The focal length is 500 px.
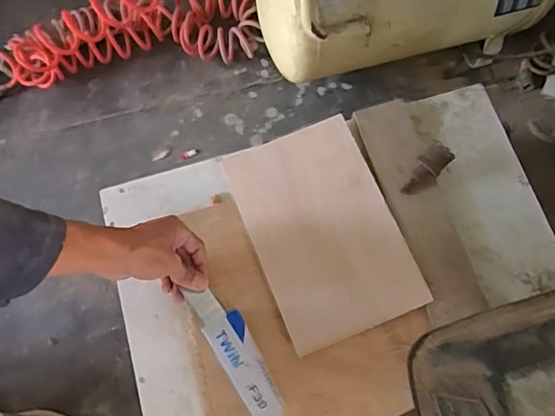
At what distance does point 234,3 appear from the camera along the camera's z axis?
95.7 centimetres

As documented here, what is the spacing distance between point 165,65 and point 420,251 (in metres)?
0.625

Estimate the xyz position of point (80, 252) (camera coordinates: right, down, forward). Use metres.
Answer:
(-0.181, 0.041, 0.459)

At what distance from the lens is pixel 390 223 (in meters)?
0.634

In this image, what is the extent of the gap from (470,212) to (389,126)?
15.4 centimetres

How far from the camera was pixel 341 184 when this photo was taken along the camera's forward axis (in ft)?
2.129

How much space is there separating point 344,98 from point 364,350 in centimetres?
51.2

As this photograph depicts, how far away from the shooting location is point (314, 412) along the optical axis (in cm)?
59.8

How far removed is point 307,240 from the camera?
64.0 cm

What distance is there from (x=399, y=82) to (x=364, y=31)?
0.246 metres

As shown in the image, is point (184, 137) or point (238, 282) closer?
point (238, 282)

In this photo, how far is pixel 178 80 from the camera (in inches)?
38.08

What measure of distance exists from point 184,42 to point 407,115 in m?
0.501

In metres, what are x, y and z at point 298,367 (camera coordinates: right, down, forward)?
(0.025, 0.190, 0.597)

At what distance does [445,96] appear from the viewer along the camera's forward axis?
0.692 metres

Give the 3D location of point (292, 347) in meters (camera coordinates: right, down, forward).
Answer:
(0.018, 0.169, 0.604)

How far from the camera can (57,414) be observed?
794mm

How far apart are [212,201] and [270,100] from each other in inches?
13.72

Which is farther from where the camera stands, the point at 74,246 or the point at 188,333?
the point at 188,333

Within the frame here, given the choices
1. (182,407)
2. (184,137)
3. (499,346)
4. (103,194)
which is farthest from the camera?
(184,137)

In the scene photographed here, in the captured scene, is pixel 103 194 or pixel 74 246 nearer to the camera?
pixel 74 246

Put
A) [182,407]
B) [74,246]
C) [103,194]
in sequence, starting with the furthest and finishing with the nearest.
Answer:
[103,194] > [182,407] > [74,246]

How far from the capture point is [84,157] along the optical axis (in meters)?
0.939
